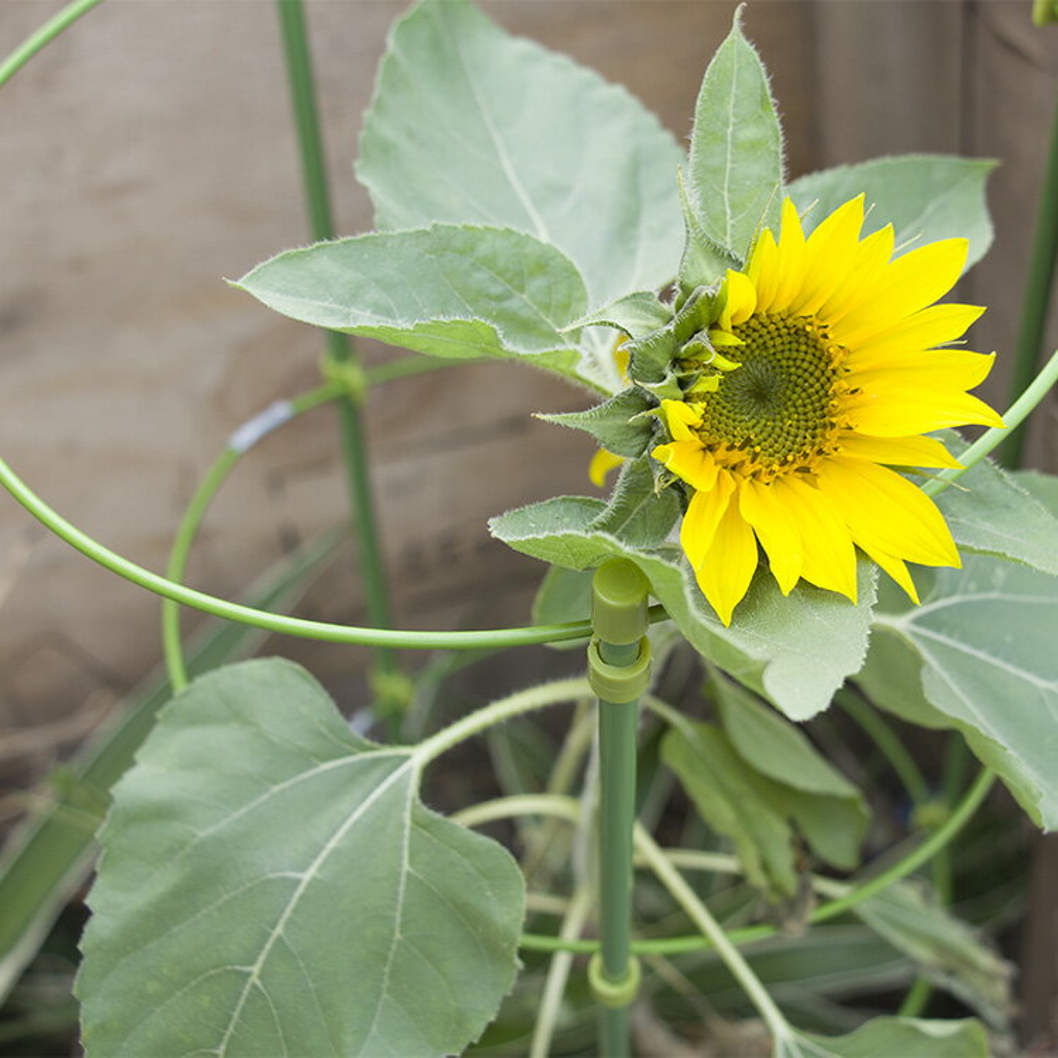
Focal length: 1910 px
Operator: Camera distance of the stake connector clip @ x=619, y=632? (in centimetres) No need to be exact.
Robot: 53
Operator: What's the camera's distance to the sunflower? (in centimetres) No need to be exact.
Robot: 56
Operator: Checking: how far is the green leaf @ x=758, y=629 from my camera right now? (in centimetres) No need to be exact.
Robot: 54
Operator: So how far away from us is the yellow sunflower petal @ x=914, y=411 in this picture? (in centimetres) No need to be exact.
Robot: 55
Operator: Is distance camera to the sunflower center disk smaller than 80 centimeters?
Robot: yep
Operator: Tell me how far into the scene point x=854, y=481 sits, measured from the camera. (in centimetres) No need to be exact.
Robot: 56
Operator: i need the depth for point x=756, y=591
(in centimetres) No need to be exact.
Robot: 55
